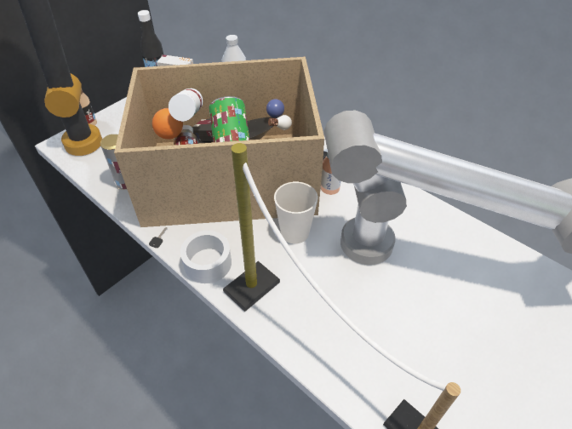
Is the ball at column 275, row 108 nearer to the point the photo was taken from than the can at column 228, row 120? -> no
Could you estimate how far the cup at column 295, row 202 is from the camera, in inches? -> about 39.3 inches
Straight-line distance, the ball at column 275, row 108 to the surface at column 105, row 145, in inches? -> about 15.4 inches
